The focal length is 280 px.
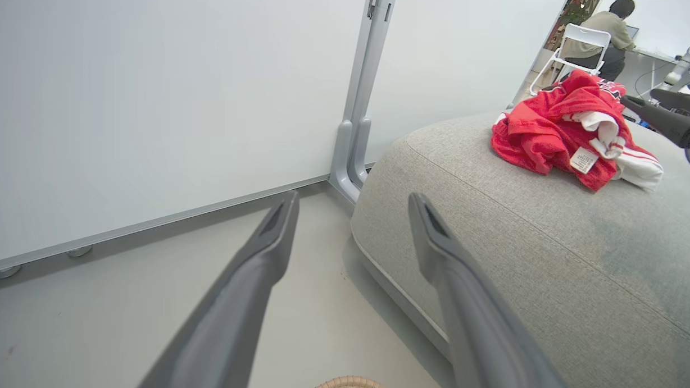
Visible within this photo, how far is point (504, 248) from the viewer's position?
0.318 m

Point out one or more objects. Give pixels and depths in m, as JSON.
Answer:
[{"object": "white partition wall", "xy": [153, 104], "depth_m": 0.403}]

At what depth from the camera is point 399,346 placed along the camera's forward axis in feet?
1.622

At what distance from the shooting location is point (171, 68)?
1.277 ft

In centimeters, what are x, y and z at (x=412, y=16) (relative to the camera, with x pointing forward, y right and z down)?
(61.0, 15.4, -40.9)

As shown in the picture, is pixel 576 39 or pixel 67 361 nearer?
pixel 67 361

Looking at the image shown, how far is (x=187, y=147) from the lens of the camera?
0.473 meters

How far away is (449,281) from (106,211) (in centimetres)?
56.9

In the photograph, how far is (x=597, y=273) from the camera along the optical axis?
0.273 meters

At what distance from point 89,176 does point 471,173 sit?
0.562 m

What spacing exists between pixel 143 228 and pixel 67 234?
4.28 inches

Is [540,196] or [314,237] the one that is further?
[314,237]

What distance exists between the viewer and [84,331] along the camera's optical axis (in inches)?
15.92

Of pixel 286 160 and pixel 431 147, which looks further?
pixel 286 160

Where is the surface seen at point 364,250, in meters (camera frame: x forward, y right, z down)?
(0.503, 0.035, 0.102)

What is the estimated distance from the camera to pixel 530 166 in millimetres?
359

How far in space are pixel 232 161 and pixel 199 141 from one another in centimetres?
7.9

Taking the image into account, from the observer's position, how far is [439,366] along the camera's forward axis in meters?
0.479
